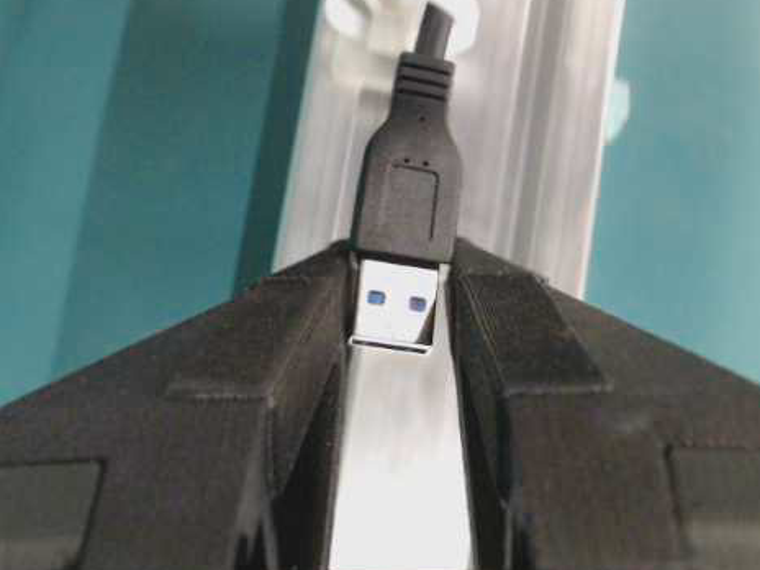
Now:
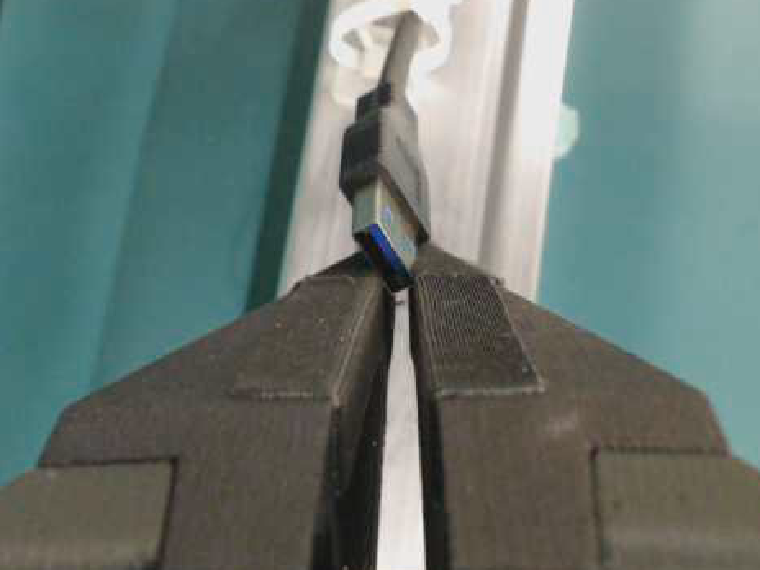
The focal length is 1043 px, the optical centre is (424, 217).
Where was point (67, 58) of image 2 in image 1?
[11, 15]
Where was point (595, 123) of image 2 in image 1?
[651, 102]
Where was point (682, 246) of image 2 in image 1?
[751, 253]
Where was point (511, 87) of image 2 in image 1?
[553, 62]
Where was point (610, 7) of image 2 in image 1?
out of view
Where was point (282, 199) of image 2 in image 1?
[271, 191]
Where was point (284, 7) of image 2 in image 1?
out of view
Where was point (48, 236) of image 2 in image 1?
out of view
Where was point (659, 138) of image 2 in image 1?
[727, 120]
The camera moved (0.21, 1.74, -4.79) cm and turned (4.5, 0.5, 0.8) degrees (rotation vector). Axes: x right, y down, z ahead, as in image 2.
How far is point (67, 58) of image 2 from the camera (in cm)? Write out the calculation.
In image 1: (11, 15)
Lens distortion: small
With the camera's turn undone = (11, 15) rotated by (-4.5, -0.5, -0.8) degrees = (3, 104)
Disparity in x = 3 − 67 = -64 px
Pixels from centre = 3 − 424 = -421 px
Depth = (focal length × move right − pixels from centre × move ahead) / disparity = (1043 × 0.21 − (-421) × (-4.79)) / (-64) = (219.03 − 2016.59) / (-64) = -1797.56 / (-64) = 28.1 cm
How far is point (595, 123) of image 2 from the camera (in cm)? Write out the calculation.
In image 1: (651, 102)
Lens distortion: small
With the camera's turn undone = (651, 102) rotated by (-4.5, -0.5, -0.8) degrees = (639, 181)
Disparity in y = 181 − 123 = 58 px
Pixels from centre = 181 − 217 = -36 px
Depth = (focal length × move down − pixels from centre × move ahead) / disparity = (1043 × 1.74 − (-36) × (-4.79)) / 58 = (1814.82 − 172.44) / 58 = 1642.38 / 58 = 28.3 cm
